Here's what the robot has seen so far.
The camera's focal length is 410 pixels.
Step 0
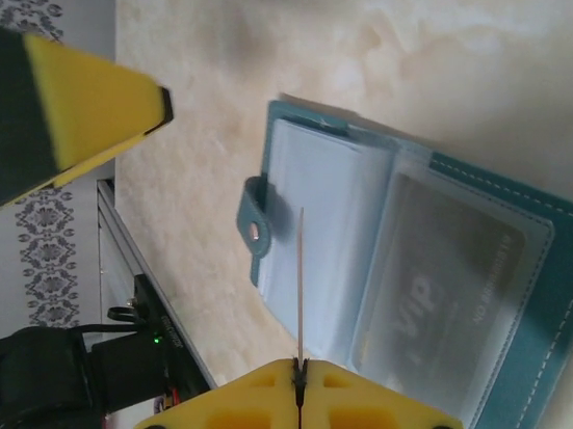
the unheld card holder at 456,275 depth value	12.1 cm
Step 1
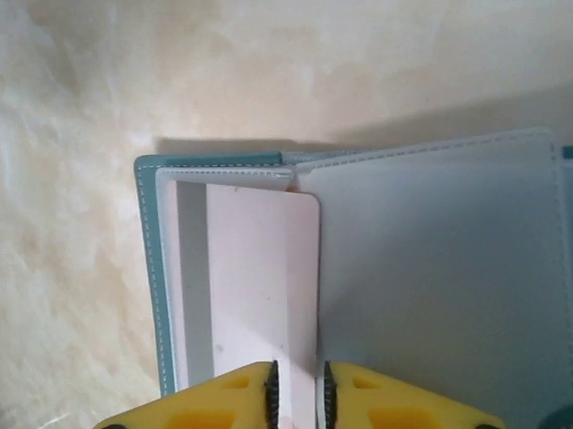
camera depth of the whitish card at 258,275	10.8 cm
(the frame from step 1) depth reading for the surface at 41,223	20.7 cm
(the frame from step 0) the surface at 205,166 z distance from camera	28.7 cm
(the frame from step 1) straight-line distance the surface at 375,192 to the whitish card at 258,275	4.0 cm
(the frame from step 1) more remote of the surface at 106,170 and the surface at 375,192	The surface at 106,170
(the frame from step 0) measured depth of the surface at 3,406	28.4 cm
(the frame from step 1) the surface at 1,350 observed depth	27.8 cm
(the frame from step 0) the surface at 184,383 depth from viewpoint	35.3 cm
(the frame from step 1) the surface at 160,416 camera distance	6.6 cm
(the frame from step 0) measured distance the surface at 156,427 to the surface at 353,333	11.8 cm
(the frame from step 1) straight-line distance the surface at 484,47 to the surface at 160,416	8.7 cm
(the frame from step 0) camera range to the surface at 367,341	16.1 cm
